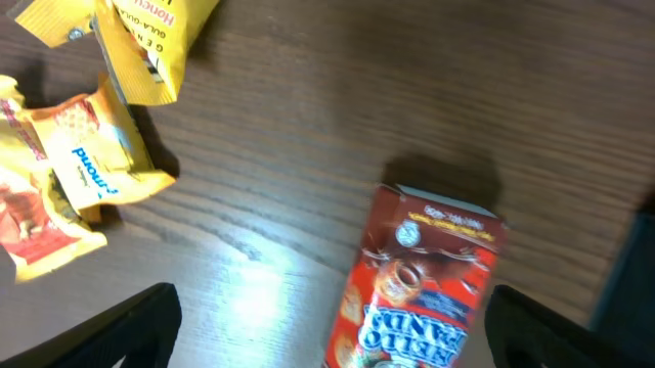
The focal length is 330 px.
What's the depth to the spot at [493, 35] (centimetres)?
19.7 centimetres

What's the depth to the spot at [381, 149] (centimetres)?
21.1 centimetres

What's the depth to the spot at [577, 60] (centimetres)?
19.7 centimetres

What's the depth to the spot at [224, 42] (centimetres)?
20.5 centimetres

What's the depth to the spot at [381, 215] (centimetres)?
18.4 centimetres

